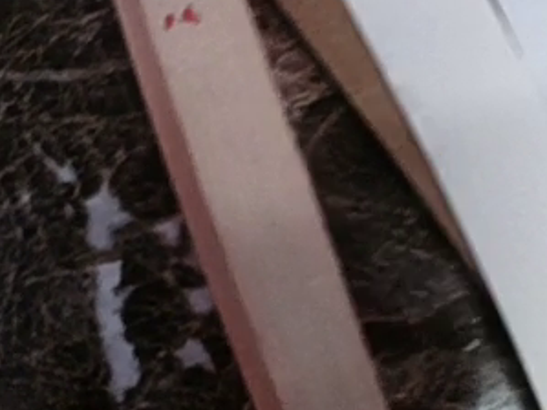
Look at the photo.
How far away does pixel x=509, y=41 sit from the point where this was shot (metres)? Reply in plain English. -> From the lens, pixel x=509, y=41 is about 0.114 m away.
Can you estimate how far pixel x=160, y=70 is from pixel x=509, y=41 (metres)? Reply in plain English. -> Straight-line distance, pixel x=509, y=41 to pixel x=160, y=70: 0.067 m.
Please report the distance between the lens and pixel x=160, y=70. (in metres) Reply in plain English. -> In this image, the depth of pixel x=160, y=70 is roughly 0.107 m.
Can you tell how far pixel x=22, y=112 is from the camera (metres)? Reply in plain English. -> Pixel x=22, y=112 is at a depth of 0.107 m.
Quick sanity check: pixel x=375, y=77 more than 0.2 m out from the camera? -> no
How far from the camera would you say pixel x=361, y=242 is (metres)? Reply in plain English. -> Pixel x=361, y=242 has a depth from the camera of 0.113 m.
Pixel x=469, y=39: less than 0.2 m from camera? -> yes
